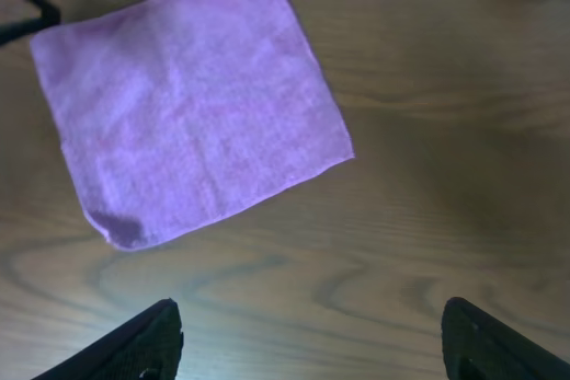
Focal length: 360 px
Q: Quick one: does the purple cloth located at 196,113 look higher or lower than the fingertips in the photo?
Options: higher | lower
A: higher
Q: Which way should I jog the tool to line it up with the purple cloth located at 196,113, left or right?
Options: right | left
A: left
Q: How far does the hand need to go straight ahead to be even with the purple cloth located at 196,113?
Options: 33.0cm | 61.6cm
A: 33.0cm
